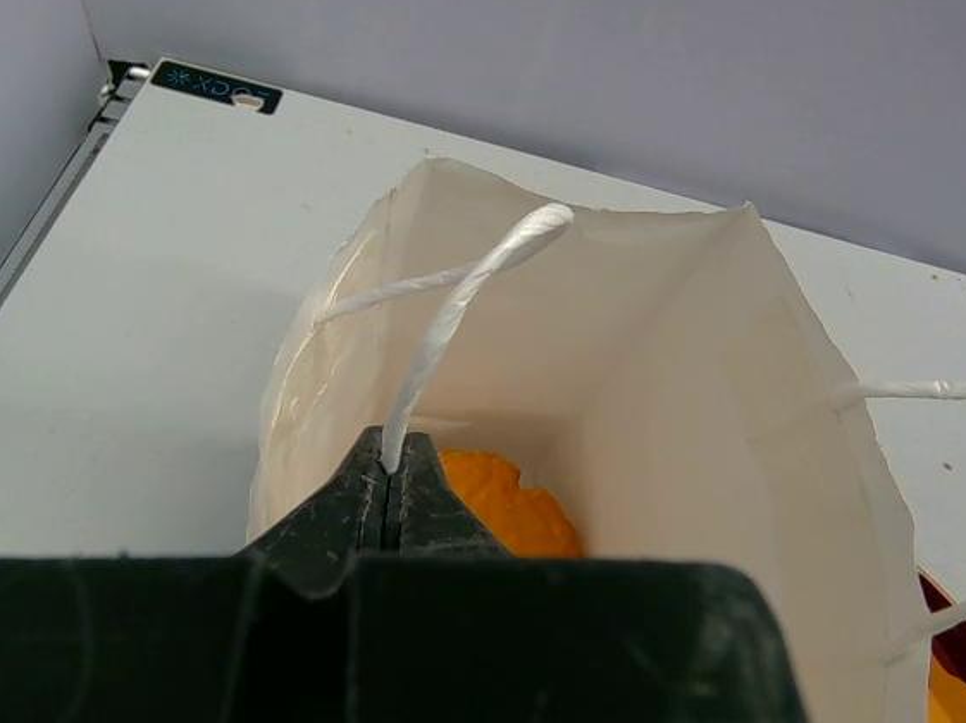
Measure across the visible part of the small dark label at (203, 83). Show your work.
Physical size ≈ 11.1 cm
Opposite edges: (156, 71), (278, 102)
Size in the image = √((278 - 156)² + (102 - 71)²) = 126 px
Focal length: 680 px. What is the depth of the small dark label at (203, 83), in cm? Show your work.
Depth = focal length · physical size / size in the image = 680 · 11.1 / 126 = 59.9 cm
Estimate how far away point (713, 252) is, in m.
0.247
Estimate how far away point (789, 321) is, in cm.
22.2
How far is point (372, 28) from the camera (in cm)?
55.2
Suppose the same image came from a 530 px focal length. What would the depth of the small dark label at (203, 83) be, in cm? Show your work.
Depth = focal length · physical size / size in the image = 530 · 11.1 / 126 = 46.7 cm
